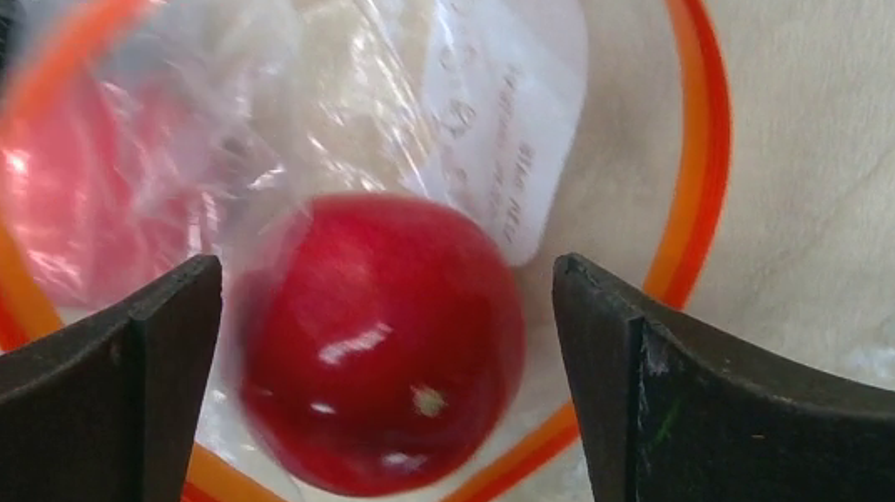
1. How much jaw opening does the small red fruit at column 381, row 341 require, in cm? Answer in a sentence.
From the image, the width of the small red fruit at column 381, row 341 is estimated at 6.1 centimeters.
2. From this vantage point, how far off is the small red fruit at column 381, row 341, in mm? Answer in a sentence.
The estimated depth of the small red fruit at column 381, row 341 from the camera is 137 millimeters.
